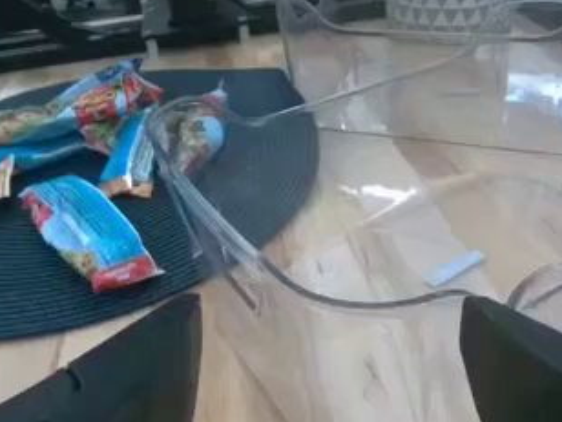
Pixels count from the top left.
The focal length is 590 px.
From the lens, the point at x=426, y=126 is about 43.6 cm away.
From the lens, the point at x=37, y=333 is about 30.6 cm away.
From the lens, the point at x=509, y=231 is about 34.1 cm away.
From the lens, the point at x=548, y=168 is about 39.2 cm away.
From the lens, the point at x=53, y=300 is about 32.7 cm away.
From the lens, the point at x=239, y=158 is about 42.5 cm away.
